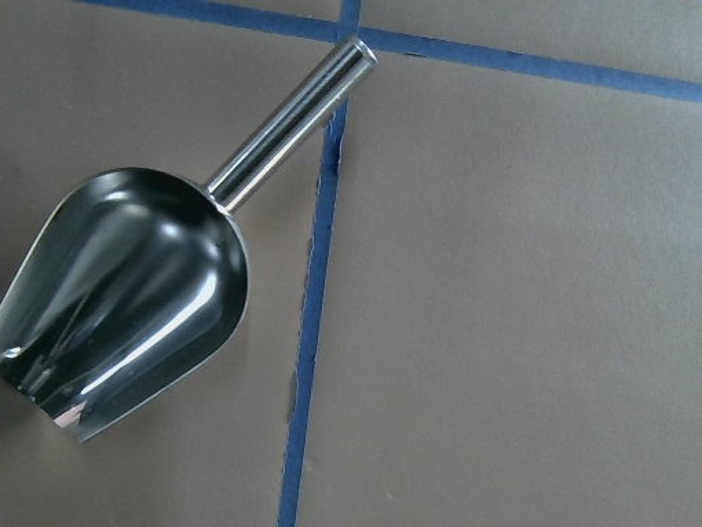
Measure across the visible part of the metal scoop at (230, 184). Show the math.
Actual size ≈ 23.6 cm
Endpoints: (22, 392), (367, 48)
Size in the image = sqrt((367 - 22)^2 + (392 - 48)^2) = 487 px
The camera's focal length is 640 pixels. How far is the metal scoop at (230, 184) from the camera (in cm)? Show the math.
Depth = focal length * actual size / size in the image = 640 * 23.6 / 487 = 31.0 cm
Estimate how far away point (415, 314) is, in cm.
34.7
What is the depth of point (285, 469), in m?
0.351
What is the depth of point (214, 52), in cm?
32.1
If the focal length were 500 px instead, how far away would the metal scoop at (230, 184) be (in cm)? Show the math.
Depth = focal length * actual size / size in the image = 500 * 23.6 / 487 = 24.2 cm
